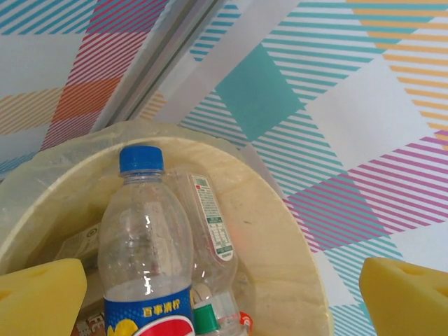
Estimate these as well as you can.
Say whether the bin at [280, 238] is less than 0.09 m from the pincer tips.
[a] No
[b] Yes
a
